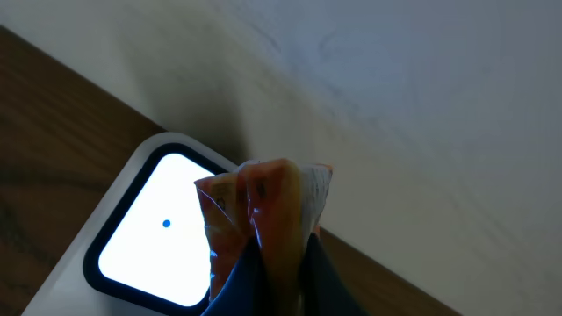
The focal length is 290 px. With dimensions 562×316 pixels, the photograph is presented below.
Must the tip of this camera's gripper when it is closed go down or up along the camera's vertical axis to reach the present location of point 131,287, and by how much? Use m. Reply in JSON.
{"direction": "down", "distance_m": 0.032}

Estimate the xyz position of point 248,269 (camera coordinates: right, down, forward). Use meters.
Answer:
(-0.008, 0.028, 0.072)

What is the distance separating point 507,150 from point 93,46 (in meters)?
0.32

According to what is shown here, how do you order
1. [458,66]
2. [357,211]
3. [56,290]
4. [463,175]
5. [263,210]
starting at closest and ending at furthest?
[263,210] → [56,290] → [458,66] → [463,175] → [357,211]

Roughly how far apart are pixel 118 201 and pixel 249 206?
0.10 meters

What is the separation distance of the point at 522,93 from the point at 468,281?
29.8 centimetres

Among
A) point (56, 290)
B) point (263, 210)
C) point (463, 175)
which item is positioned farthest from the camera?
point (463, 175)

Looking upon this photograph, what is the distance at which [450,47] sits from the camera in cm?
16.7

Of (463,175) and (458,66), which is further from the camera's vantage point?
(463,175)

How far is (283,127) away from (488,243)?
10.20 inches

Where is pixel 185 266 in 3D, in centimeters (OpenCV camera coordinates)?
(-5.3, 6.3, 16.3)

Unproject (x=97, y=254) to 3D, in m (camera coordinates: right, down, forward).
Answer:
(-0.090, 0.049, 0.140)

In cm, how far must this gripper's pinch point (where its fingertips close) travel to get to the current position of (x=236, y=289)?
3.4

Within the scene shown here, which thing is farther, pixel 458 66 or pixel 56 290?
pixel 458 66

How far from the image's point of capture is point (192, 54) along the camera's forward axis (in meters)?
0.20

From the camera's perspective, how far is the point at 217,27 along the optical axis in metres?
0.19

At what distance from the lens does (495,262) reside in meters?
0.33

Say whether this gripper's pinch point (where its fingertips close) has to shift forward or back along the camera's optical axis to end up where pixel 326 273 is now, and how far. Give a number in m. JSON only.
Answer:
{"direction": "back", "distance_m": 0.027}

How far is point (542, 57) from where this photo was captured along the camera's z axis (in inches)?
6.37

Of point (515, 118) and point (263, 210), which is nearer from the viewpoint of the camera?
point (263, 210)

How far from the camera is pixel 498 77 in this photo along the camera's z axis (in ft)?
0.57

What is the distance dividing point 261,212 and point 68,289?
113mm

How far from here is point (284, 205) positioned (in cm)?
8.1

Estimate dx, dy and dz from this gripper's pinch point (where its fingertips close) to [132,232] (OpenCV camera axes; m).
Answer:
(-0.078, 0.005, 0.056)

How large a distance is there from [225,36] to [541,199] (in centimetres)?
29.1

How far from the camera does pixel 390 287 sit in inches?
14.84

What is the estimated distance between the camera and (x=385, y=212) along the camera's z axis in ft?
0.98
